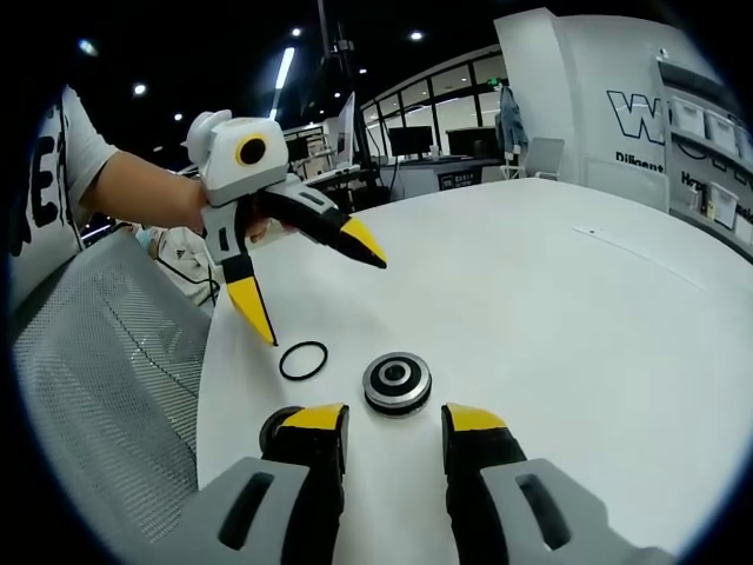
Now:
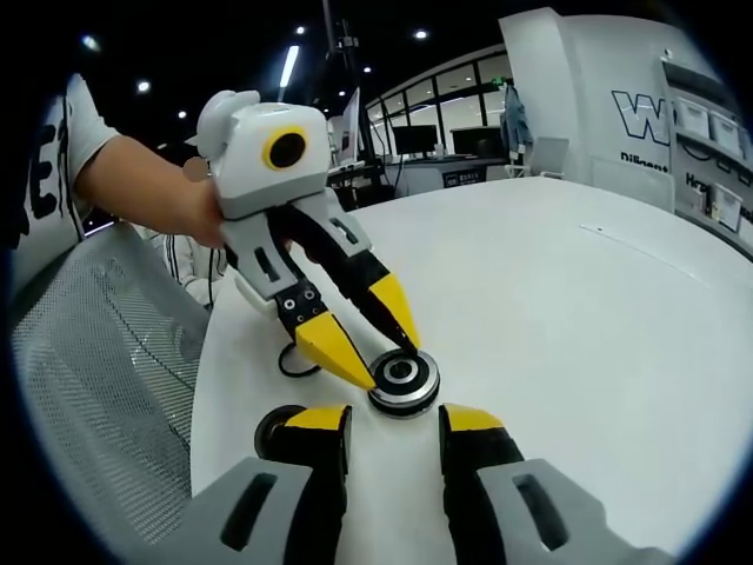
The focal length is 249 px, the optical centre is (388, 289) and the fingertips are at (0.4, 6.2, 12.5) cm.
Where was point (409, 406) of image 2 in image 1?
[403, 406]
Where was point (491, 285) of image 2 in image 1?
[483, 288]
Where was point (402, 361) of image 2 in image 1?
[396, 364]
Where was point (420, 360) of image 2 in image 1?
[413, 363]
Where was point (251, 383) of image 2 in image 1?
[254, 386]
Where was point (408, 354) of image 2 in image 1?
[402, 358]
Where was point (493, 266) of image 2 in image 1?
[486, 270]
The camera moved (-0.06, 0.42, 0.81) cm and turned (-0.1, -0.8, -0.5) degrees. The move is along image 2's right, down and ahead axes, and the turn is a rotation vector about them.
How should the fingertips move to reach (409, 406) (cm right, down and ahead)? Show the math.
Same point in image 1: (403, 406)
Lens distortion: small
Without the rotation = (403, 406) rotated by (0.1, 0.8, 0.5) degrees = (405, 406)
Shift in x = 405 - 409 = -4 px, too small to triangulate
Estimated depth ≈ 12.3 cm
Right of the camera ≈ 1.1 cm
Down from the camera ≈ 6.3 cm
From the fingertips = (right, down, depth) - fingertips = (1.1, 6.3, 12.3) - (0.4, 6.2, 12.5) = (0.7, 0.1, -0.2) cm
Would closing now pinch that exact spot? yes
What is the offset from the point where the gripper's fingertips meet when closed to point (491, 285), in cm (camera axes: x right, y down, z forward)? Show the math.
Same point in image 1: (483, 288)
Lens distortion: small
Without the rotation = (483, 288) rotated by (0.1, 0.8, 0.5) degrees = (487, 288)
Shift in x = 487 - 491 = -4 px, too small to triangulate
Estimated depth ≈ 22.8 cm
Right of the camera ≈ 10.0 cm
Down from the camera ≈ -0.3 cm
From the fingertips = (right, down, depth) - fingertips = (10.0, -0.3, 22.8) - (0.4, 6.2, 12.5) = (9.6, -6.5, 10.3) cm
Would closing now pinch that exact spot? no
